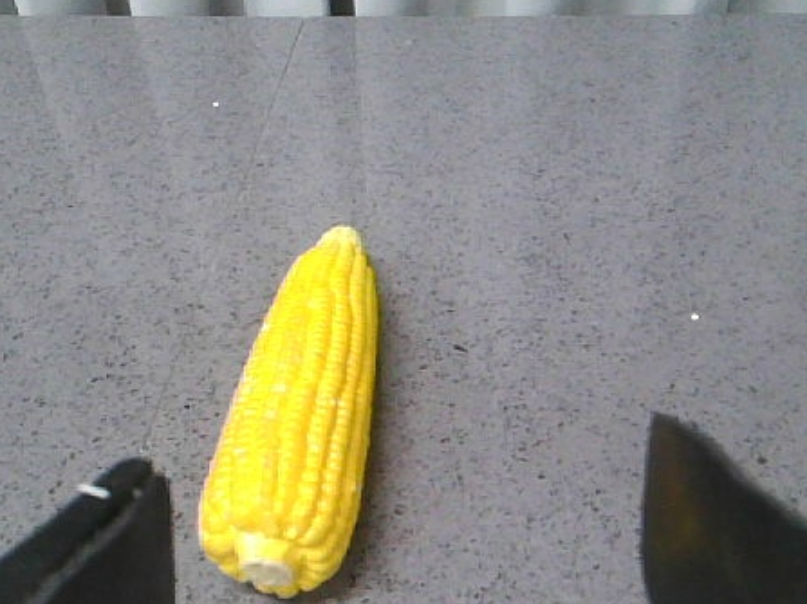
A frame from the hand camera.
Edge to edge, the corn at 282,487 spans 4.8 cm.
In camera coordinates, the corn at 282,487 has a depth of 27.4 cm.
